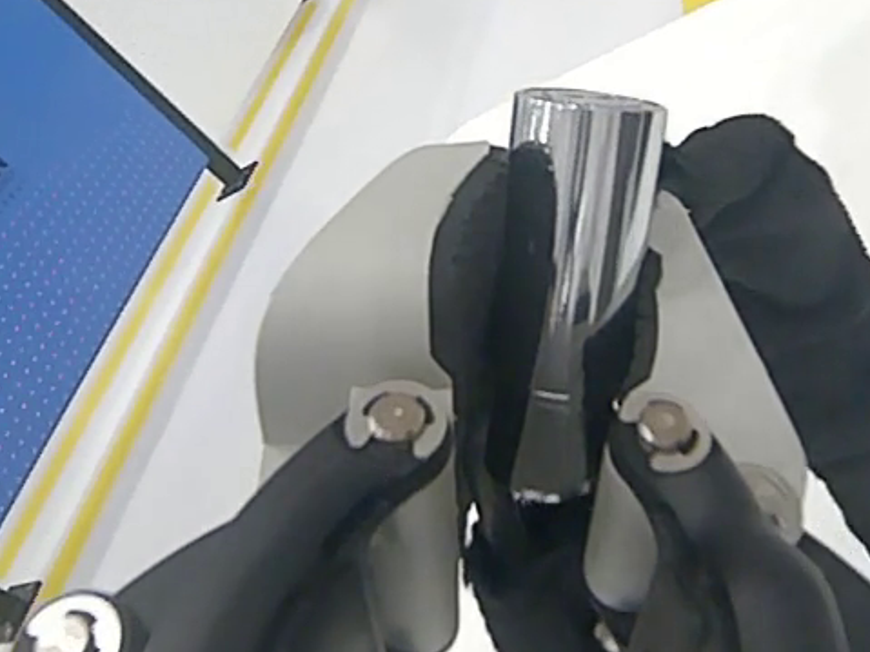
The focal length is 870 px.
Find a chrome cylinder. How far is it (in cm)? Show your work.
Pixel: (593, 238)
Endpoints: (553, 502), (591, 91)
Size in the image = √((591 - 553)² + (502 - 91)²) = 413 px
Physical size ≈ 4.9 cm
Depth = focal length × physical size / size in the image = 870 × 4.9 / 413 = 10.3 cm
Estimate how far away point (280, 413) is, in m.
0.089
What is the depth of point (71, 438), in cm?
234.6
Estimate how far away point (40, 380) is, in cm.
223.1
